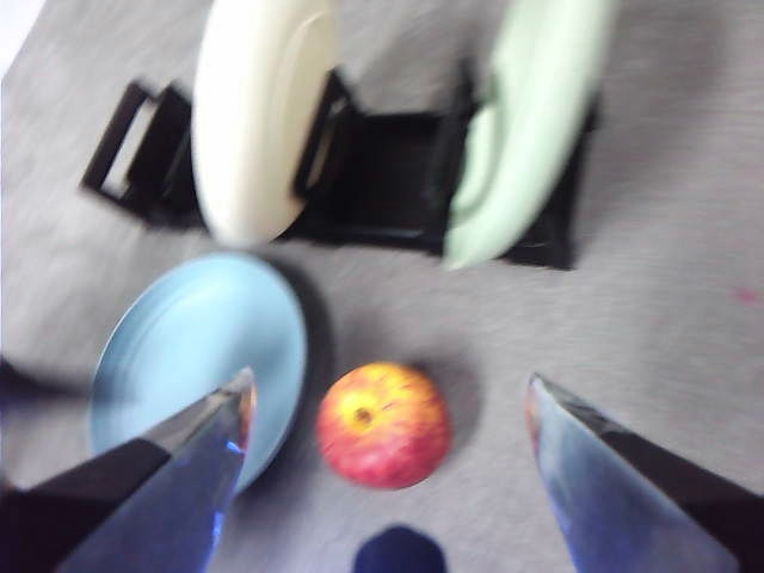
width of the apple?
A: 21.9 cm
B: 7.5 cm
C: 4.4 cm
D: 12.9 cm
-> B
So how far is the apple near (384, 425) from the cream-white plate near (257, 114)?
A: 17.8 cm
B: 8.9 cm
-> A
